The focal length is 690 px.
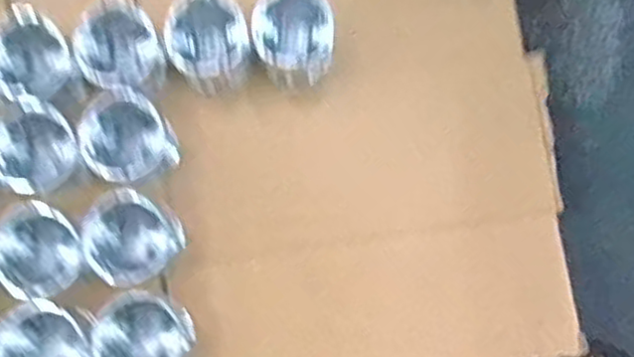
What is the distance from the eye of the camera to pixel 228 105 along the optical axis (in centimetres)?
84.2

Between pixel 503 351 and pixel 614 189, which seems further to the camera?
pixel 614 189

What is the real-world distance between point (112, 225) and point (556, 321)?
514mm

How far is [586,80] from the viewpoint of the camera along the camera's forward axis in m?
1.08

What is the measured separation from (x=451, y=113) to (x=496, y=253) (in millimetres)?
177

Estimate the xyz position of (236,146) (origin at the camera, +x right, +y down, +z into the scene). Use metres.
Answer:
(-0.097, -0.038, 0.827)

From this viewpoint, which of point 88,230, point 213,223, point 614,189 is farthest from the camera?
point 614,189

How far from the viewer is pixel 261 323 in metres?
0.81

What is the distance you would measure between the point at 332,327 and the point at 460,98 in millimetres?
318

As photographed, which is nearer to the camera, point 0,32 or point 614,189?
point 0,32

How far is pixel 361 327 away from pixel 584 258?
0.45 m

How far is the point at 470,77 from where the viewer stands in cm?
85.2

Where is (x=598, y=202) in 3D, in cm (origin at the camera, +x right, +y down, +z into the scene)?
(43.8, 3.7, 106.6)

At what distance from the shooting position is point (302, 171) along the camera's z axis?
816mm

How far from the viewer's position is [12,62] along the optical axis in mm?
792

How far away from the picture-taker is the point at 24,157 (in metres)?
0.78

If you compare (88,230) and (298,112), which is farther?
(298,112)

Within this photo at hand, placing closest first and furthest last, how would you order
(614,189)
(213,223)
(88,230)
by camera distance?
1. (88,230)
2. (213,223)
3. (614,189)

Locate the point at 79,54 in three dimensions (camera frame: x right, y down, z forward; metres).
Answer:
(-0.265, -0.139, 0.769)

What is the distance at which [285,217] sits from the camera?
0.82m

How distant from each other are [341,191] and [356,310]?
13.9 centimetres

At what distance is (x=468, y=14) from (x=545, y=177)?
223 millimetres

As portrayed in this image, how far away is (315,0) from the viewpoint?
2.528ft
